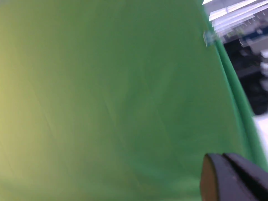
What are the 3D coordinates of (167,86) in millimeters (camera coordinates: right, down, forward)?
(90, -39, 693)

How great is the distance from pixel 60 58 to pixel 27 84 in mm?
135

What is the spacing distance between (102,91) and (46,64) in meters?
0.185

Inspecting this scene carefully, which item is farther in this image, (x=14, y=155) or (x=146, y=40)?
(x=14, y=155)

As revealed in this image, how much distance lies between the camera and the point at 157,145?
723mm

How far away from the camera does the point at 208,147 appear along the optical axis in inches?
27.49

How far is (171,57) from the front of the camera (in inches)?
26.72

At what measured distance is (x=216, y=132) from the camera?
2.259ft

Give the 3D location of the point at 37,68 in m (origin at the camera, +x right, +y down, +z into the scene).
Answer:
(-0.287, -0.094, 0.752)

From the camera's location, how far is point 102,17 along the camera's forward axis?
0.690 metres

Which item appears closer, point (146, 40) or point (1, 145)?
point (146, 40)

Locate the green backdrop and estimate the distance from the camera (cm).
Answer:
(85,98), 74.0 cm

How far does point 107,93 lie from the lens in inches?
28.61

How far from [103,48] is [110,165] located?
34.4cm

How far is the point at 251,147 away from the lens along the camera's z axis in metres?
0.705

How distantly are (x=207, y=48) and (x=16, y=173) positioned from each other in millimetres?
699

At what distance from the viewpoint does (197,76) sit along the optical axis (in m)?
0.677
